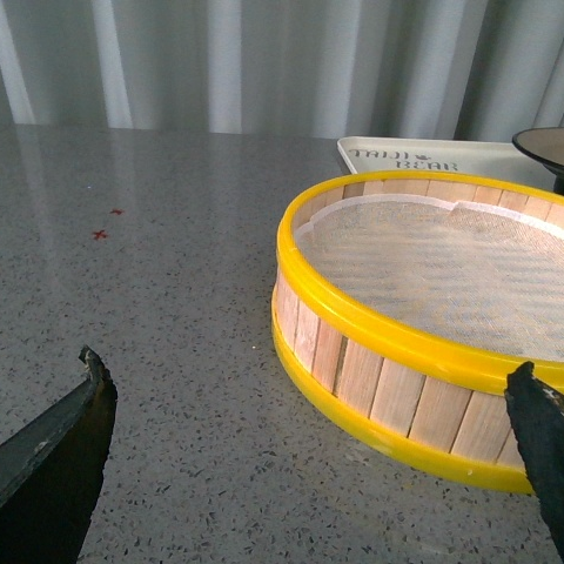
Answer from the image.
Input: what's the in-plane offset to the steamer basket @ <407, 376> from the tool tip's line
Output: 4.8 centimetres to the right, 5.9 centimetres down
Input: From the fingertips, how far forward (along the gripper axis) is the steamer basket @ <407, 376>?
Output: 6.8 centimetres
